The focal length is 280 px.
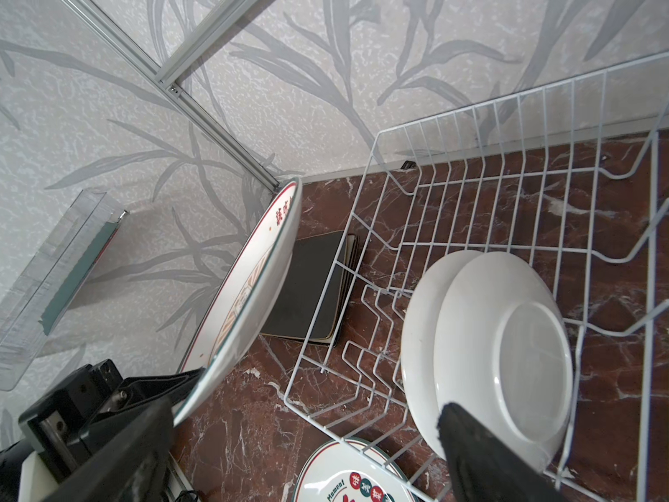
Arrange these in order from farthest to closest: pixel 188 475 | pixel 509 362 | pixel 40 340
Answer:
1. pixel 188 475
2. pixel 40 340
3. pixel 509 362

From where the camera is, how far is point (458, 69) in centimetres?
45.4

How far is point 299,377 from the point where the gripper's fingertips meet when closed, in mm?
463

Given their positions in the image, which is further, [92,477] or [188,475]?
[188,475]

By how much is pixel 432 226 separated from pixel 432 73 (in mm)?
229

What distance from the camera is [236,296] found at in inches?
11.17

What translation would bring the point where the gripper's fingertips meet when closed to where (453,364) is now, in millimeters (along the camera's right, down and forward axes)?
(106, 34, 147)

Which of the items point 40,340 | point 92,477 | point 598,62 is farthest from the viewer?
point 40,340

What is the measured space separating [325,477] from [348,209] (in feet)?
1.525

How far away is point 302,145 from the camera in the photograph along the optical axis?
2.372 feet

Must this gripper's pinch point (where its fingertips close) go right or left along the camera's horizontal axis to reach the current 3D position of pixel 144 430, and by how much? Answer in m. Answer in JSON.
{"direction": "left", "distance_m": 0.041}

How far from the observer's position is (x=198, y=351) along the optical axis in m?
0.263

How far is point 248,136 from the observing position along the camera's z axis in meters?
0.762

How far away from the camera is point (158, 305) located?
680 mm

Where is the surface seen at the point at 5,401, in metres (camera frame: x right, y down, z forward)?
(-0.640, 0.275, 0.472)

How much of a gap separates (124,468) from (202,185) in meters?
0.793

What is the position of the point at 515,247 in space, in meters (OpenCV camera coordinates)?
(0.246, -0.005, 0.423)

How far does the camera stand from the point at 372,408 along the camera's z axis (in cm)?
42.8

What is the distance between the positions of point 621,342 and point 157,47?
2.902 feet

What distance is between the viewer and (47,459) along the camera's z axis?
16.1cm

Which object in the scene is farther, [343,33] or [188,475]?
[188,475]

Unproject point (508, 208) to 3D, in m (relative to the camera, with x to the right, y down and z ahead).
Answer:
(0.256, -0.059, 0.457)

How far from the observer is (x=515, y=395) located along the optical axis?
25.2 cm

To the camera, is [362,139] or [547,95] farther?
[362,139]

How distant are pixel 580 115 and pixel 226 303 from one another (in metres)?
0.544

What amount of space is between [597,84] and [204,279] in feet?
2.786

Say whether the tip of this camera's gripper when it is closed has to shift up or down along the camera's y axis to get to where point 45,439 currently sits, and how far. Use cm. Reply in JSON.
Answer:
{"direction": "down", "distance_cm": 6.4}
